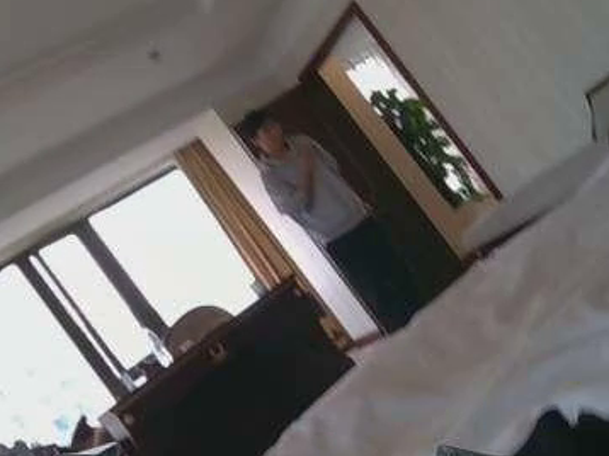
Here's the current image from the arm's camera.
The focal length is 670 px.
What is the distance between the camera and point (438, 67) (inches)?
177.7 inches
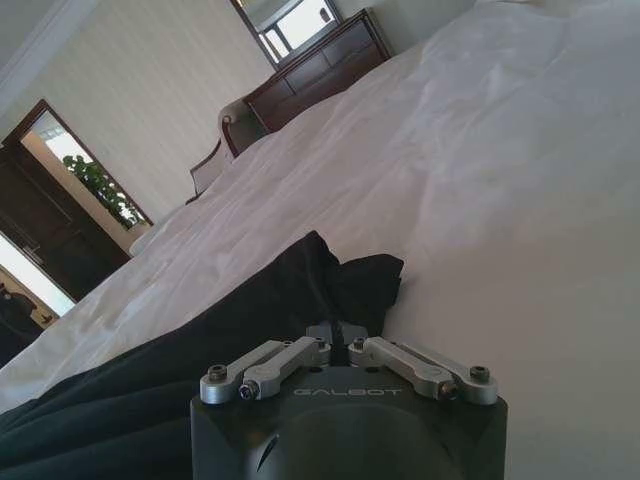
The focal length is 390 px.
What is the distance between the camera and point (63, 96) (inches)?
157.1 inches
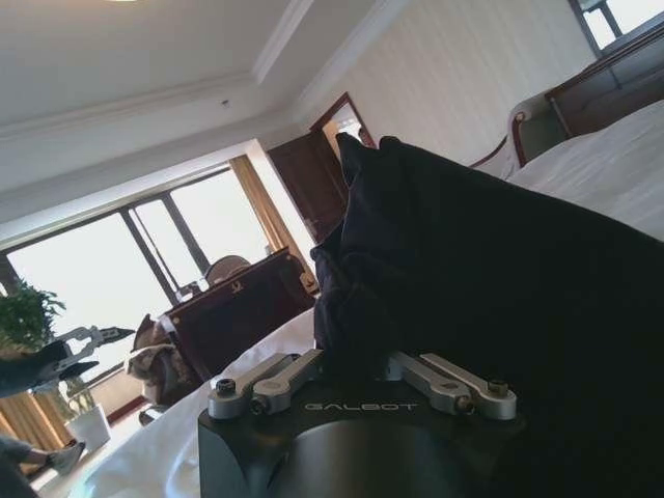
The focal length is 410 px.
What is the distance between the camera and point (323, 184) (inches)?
207.0 inches
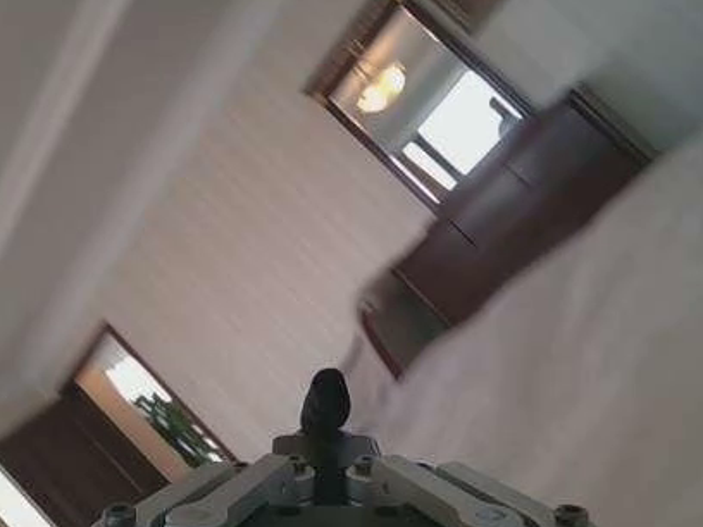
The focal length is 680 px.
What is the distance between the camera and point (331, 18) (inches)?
140.8 inches
